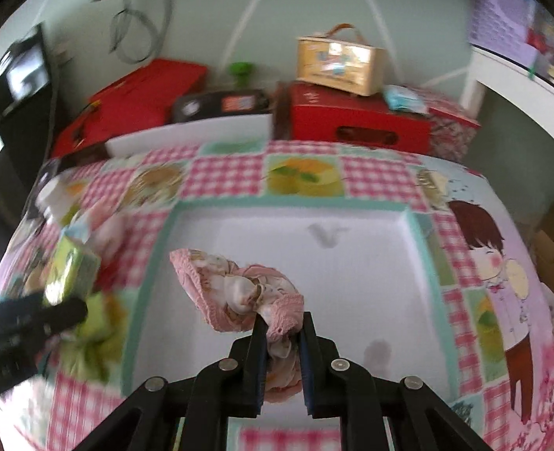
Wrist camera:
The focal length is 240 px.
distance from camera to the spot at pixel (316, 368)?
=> Roughly 6.8 centimetres
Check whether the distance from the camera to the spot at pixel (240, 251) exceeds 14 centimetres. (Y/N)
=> Y
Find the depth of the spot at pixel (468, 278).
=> Roughly 22.6 centimetres
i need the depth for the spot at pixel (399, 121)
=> Roughly 46.0 centimetres
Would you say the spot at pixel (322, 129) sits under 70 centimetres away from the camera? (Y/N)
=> Y
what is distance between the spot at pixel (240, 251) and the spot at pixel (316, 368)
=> Roughly 20.4 centimetres
